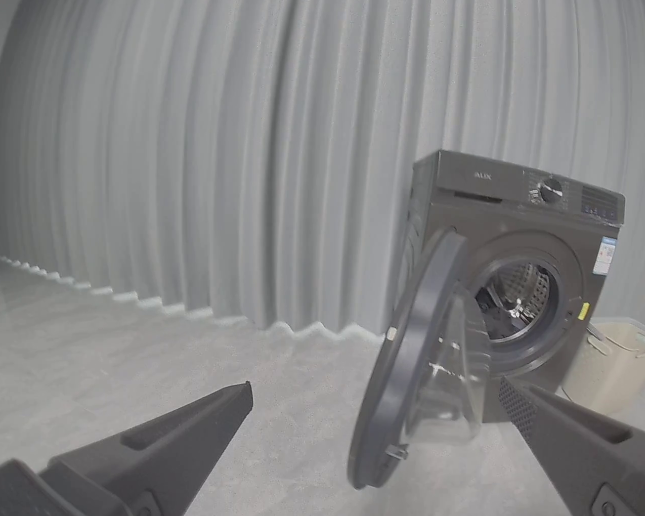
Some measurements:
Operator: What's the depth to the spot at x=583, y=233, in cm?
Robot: 47.1
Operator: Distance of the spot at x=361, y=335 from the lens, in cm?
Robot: 125.2
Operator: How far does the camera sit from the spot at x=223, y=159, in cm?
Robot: 110.8
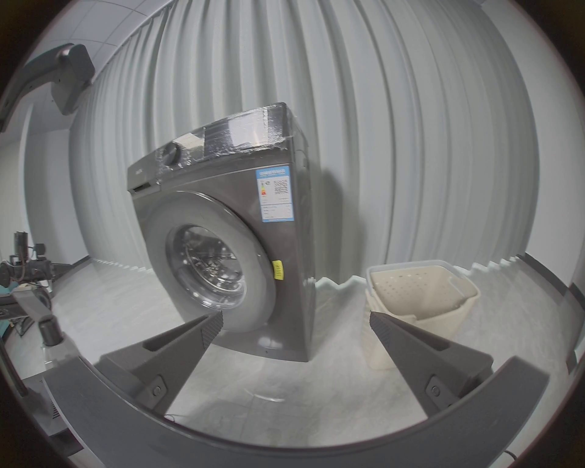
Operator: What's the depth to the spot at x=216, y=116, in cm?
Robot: 72.3
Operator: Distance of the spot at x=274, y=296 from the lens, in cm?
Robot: 40.8
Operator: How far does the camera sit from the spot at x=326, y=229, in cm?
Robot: 87.9
